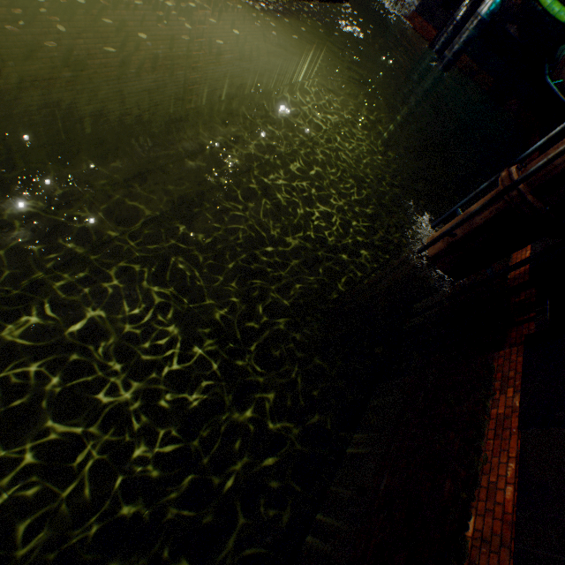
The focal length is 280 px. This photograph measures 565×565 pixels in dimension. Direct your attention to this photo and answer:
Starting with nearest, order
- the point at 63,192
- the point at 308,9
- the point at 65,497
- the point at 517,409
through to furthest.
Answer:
the point at 517,409 < the point at 65,497 < the point at 63,192 < the point at 308,9

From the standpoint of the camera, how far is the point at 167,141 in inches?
345

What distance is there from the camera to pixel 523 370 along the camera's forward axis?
3.99m

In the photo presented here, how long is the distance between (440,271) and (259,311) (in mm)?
4683

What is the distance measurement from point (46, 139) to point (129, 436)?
6.91 m

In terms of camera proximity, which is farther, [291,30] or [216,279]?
[291,30]

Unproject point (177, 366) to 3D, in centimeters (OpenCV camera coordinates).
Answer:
(-245, 195, 655)

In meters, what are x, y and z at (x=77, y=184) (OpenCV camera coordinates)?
(-5.11, -2.43, 7.03)

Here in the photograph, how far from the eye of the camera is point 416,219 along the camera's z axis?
13086 mm

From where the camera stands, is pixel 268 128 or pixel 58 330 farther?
pixel 268 128

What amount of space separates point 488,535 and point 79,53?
10142mm

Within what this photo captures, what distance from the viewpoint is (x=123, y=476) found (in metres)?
5.25

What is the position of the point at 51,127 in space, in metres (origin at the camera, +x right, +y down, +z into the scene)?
(-5.28, -3.55, 6.46)

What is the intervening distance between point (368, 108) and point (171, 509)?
19.9 m

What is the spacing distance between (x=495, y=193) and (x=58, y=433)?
27.4ft

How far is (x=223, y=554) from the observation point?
16.1ft

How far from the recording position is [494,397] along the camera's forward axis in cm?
414

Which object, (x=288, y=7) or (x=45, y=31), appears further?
(x=288, y=7)

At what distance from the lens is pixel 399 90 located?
15.5 m

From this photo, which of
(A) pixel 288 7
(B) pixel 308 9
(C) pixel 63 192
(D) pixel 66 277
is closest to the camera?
(D) pixel 66 277

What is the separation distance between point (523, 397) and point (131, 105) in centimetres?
1032

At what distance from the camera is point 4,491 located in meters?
4.58

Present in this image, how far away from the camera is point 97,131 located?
24.2 feet
